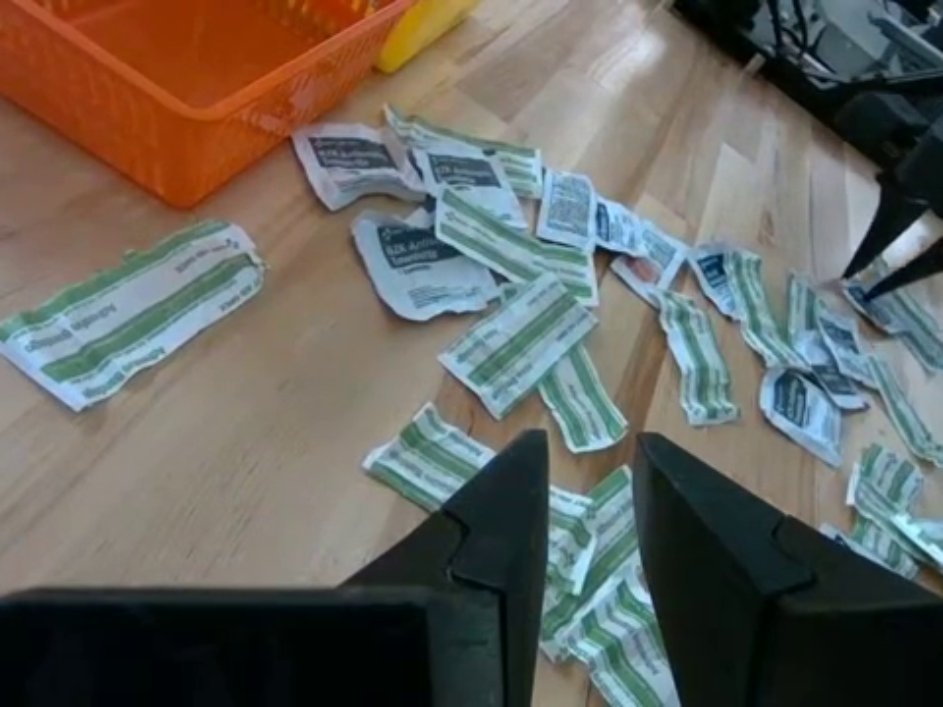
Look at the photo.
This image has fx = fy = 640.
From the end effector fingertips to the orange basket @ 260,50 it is 28.9 centimeters.
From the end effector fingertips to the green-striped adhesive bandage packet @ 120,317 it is 17.2 centimeters.
